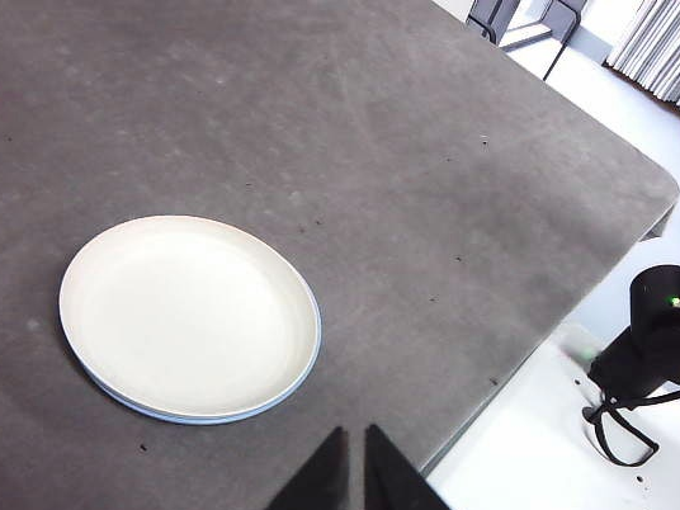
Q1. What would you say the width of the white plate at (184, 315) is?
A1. ~8 inches

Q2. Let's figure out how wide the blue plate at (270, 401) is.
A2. ~8 inches

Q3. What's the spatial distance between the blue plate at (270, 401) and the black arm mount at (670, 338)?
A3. ~14 inches

